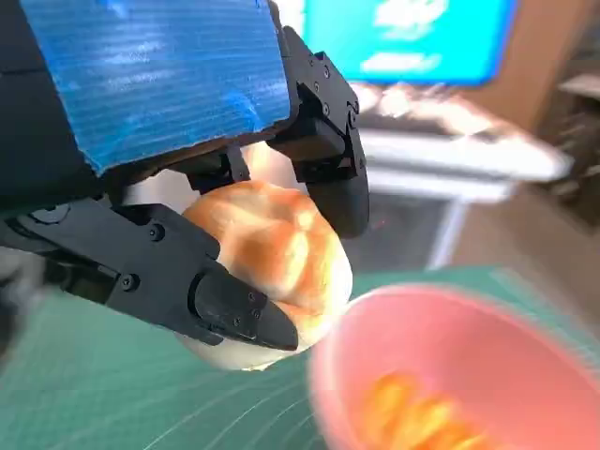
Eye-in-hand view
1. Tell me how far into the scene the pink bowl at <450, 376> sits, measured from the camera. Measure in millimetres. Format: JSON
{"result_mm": 295}
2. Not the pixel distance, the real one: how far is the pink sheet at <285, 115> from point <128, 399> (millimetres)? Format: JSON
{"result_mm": null}
